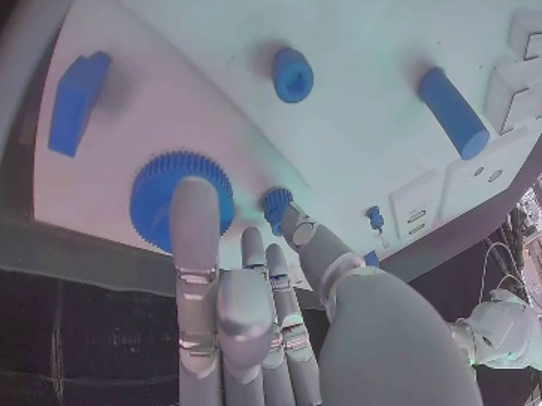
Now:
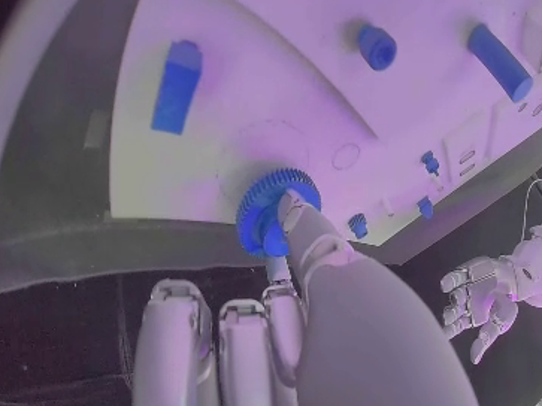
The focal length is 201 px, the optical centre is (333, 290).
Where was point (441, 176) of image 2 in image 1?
[387, 233]
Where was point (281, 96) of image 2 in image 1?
[194, 123]
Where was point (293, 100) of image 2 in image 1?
[207, 130]
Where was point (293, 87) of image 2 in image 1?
[207, 114]
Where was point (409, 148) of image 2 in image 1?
[351, 201]
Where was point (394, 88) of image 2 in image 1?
[324, 129]
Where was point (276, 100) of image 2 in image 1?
[189, 128]
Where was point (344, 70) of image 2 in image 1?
[256, 100]
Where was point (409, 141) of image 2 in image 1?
[349, 192]
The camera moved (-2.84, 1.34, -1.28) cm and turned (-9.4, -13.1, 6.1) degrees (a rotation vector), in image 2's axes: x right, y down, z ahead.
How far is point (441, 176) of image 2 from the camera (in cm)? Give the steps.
Same point in image 1: (387, 233)
Lens distortion: too large to triangulate
Depth by eye ~ 23.9 cm
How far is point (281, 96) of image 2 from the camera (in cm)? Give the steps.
Same point in image 1: (194, 123)
Lens distortion: too large to triangulate
Depth by eye ~ 8.2 cm
